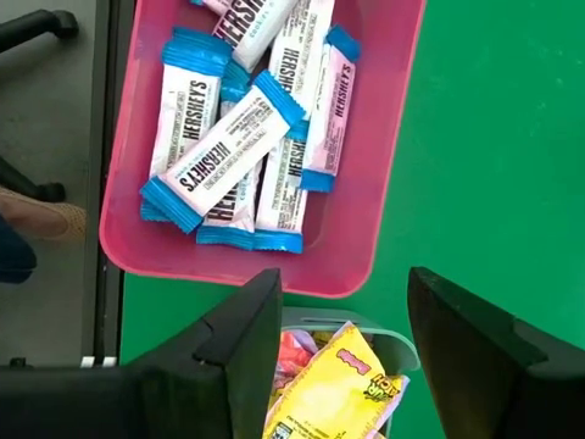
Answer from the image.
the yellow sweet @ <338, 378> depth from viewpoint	0.208 metres.
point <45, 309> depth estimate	0.987 metres.
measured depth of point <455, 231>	0.280 metres.
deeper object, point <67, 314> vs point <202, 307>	Point <67, 314>.
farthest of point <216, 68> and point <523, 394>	Point <216, 68>.
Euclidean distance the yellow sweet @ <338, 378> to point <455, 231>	0.140 metres.
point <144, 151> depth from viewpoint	0.203 metres.
